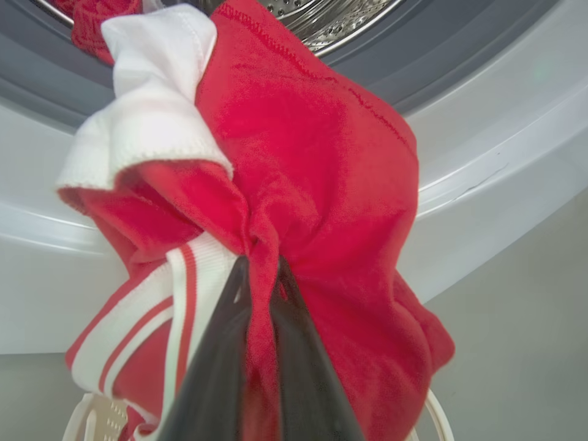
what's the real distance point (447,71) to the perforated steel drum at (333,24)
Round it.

8 cm.

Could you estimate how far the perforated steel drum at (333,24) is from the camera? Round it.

20 cm.

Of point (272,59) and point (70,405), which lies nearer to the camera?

Point (272,59).

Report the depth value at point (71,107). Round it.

13 cm.

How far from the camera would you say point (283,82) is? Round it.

12 cm.

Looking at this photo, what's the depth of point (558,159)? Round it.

20 cm.

